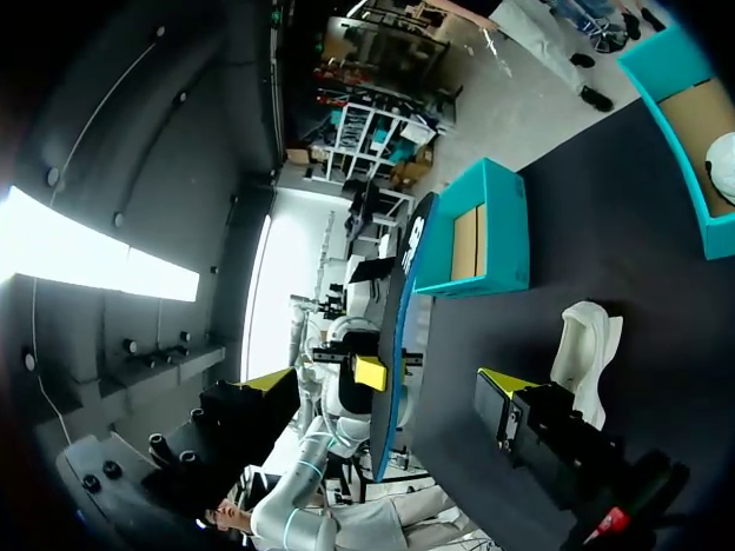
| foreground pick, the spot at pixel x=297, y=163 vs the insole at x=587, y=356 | The insole at x=587, y=356 |
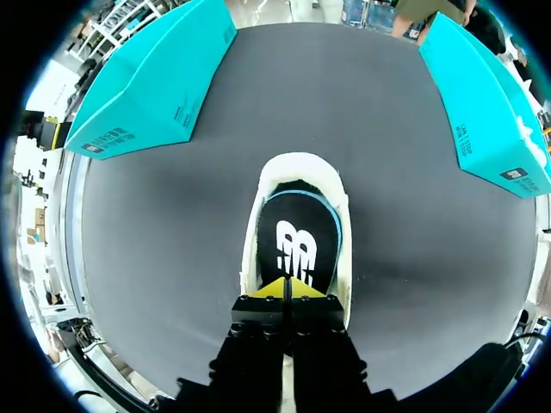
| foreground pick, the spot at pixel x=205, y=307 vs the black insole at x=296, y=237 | The black insole at x=296, y=237 |
